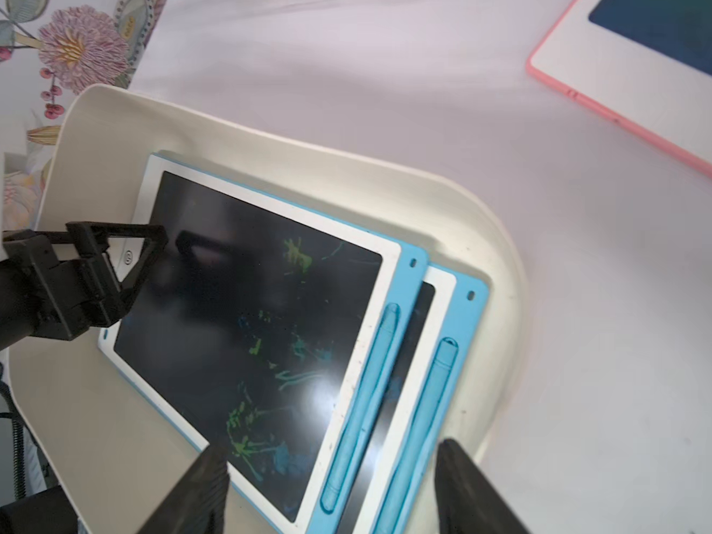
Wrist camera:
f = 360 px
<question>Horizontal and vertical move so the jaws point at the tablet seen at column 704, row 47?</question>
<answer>15.9 cm right, then 9.6 cm up</answer>
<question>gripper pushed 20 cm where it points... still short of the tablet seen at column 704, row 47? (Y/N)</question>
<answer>N</answer>
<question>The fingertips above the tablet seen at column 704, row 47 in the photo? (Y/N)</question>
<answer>N</answer>
